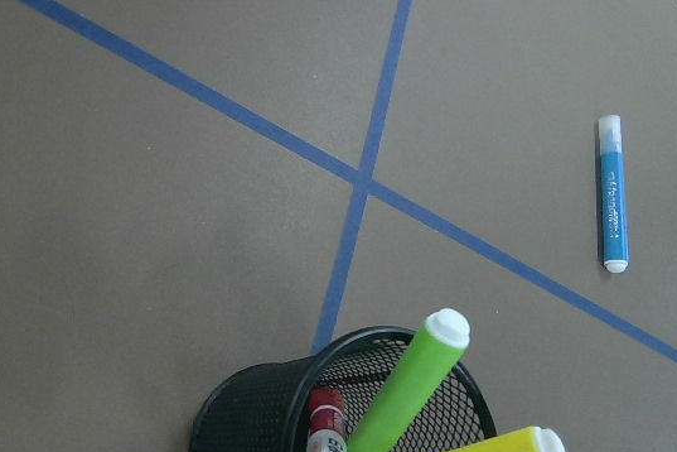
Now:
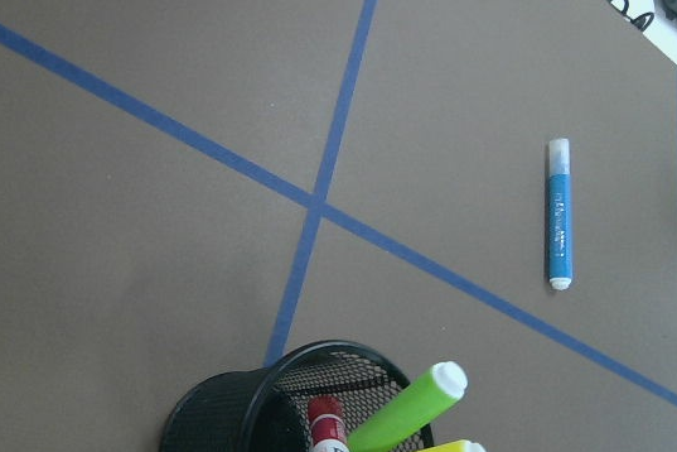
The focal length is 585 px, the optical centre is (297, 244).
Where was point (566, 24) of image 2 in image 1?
out of view
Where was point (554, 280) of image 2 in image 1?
[608, 263]
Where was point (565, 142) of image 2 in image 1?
[616, 119]
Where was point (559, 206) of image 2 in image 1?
[612, 185]
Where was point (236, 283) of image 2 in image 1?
[281, 262]
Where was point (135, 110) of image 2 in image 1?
[173, 79]
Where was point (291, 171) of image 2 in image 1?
[336, 145]
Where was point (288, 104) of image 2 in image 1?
[330, 75]
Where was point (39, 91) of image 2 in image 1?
[73, 58]
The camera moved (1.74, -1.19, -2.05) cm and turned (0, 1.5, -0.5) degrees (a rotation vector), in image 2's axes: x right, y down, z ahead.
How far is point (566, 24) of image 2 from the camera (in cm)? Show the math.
In image 1: out of view, so can't triangulate
Depth ~ 57.7 cm
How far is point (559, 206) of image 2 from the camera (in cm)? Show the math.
In image 1: (612, 185)
Lens distortion: small
With the camera's turn undone = (612, 185) rotated by (0, -1.5, 0.5) degrees = (593, 188)
Parallax in x = 593 - 559 = 34 px
Pixels from centre = 593 - 297 = 296 px
Depth = (focal length * move right - pixels from centre * move ahead) / parallax = (585 * 1.74 - 296 * (-2.05)) / 34 = (1017.9 - (-606.8)) / 34 = 1624.7 / 34 = 47.8 cm
